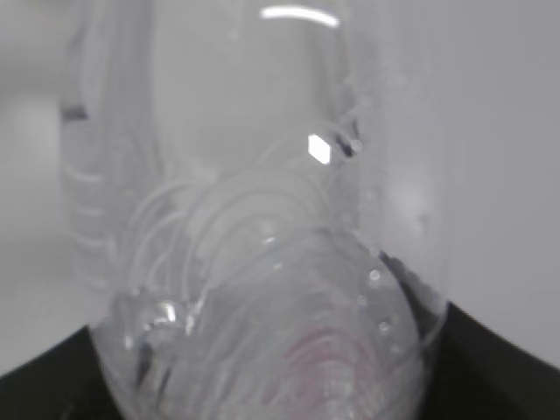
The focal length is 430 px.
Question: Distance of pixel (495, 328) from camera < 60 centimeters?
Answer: yes

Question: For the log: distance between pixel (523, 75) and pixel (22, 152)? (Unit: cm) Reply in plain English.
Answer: The Euclidean distance from pixel (523, 75) to pixel (22, 152) measures 31.3 centimeters.

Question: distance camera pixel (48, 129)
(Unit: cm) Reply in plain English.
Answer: The range from the camera to pixel (48, 129) is 21.5 centimeters.

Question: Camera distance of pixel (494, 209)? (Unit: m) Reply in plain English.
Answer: Pixel (494, 209) appears at a camera distance of 0.305 meters.

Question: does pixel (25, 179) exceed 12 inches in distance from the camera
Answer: no

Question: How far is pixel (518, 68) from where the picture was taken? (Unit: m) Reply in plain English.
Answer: From the lens, pixel (518, 68) is about 0.303 meters away.

